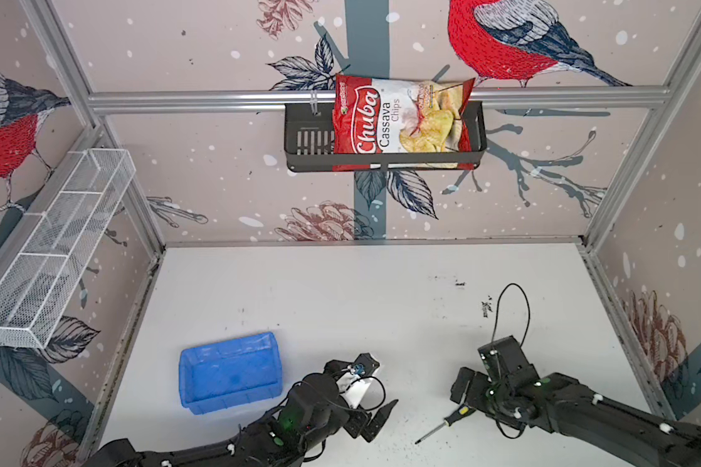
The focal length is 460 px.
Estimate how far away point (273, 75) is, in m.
0.930
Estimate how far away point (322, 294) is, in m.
1.105
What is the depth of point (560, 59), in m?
0.915
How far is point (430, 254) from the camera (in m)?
1.257
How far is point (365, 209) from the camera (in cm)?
120.2
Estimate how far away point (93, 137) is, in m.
0.954
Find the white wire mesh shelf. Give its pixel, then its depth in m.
(32, 297), 0.726 m
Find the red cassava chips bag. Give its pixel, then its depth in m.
(372, 115), 0.890 m
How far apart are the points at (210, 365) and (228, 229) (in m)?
0.413
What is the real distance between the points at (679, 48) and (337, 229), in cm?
82.9
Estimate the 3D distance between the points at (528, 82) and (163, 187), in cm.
87.9
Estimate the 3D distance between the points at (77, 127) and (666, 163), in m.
1.274
